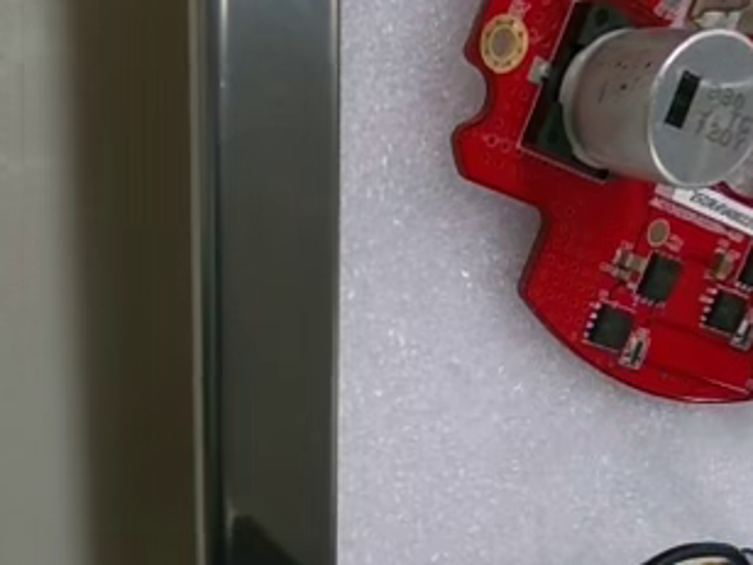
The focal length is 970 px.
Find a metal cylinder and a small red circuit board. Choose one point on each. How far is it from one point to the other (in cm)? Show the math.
Metal cylinder: pixel (678, 108), depth: about 13.0 cm
Small red circuit board: pixel (590, 243), depth: about 14.8 cm
Gap in the image plane: about 1.7 cm
Depth gap = 14.8 - 13.0 = 1.8 cm
Straight-line distance = sqrt(gap in the image plane^2 + depth gap^2) = sqrt(1.7^2 + 1.8^2) = 2.5 cm
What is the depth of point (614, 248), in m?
0.149
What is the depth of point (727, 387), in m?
0.162
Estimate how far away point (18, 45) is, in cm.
10.6
